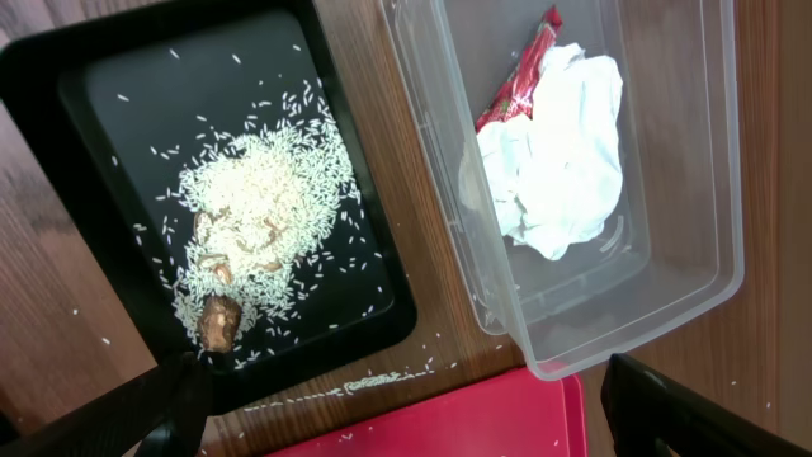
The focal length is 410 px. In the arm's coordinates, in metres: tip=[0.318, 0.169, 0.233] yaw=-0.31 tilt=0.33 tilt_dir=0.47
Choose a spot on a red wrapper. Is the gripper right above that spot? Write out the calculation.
Red wrapper: at (511, 103)
Where the gripper would land: (332, 205)
Offset right in the image: about 0.136 m
Offset up in the image: about 0.079 m
Image right, in the arm's axes = (cos(yaw), sin(yaw)) = (cos(-0.31), sin(-0.31)) = (0.952, -0.305)
Image up, in the arm's axes = (-sin(yaw), cos(yaw)) = (0.305, 0.952)
Move = offset right * image right + offset up * image up = 0.136 * (0.952, -0.305) + 0.079 * (0.305, 0.952) = (0.154, 0.034) m
Goal = tip + move = (0.318, 0.169) + (0.154, 0.034) = (0.472, 0.203) m
Length of the move = sqrt(0.154^2 + 0.034^2) = 0.158 m
Lined up (within 0.02 m)? 0.158 >= 0.02, so no
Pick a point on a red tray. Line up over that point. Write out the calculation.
Red tray: at (511, 417)
Where the gripper would land: (332, 205)
Offset right in the image: about 0.175 m
Offset up in the image: about -0.226 m
Image right, in the arm's axes = (cos(yaw), sin(yaw)) = (cos(-0.31), sin(-0.31)) = (0.952, -0.305)
Image up, in the arm's axes = (-sin(yaw), cos(yaw)) = (0.305, 0.952)
Move = offset right * image right + offset up * image up = 0.175 * (0.952, -0.305) + (-0.226) * (0.305, 0.952) = (0.098, -0.269) m
Goal = tip + move = (0.318, 0.169) + (0.098, -0.269) = (0.416, -0.100) m
Length of the move = sqrt(0.098^2 + (-0.269)^2) = 0.286 m
Lined up before the move (within 0.02 m)? 0.286 >= 0.02, so no
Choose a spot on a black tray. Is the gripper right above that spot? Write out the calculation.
Black tray: at (69, 69)
Where the gripper would land: (332, 205)
Offset right in the image: about -0.166 m
Offset up in the image: about 0.096 m
Image right, in the arm's axes = (cos(yaw), sin(yaw)) = (cos(-0.31), sin(-0.31)) = (0.952, -0.305)
Image up, in the arm's axes = (-sin(yaw), cos(yaw)) = (0.305, 0.952)
Move = offset right * image right + offset up * image up = -0.166 * (0.952, -0.305) + 0.096 * (0.305, 0.952) = (-0.129, 0.142) m
Goal = tip + move = (0.318, 0.169) + (-0.129, 0.142) = (0.189, 0.311) m
Length of the move = sqrt((-0.129)^2 + 0.142^2) = 0.192 m
Lined up (within 0.02 m)? 0.192 >= 0.02, so no
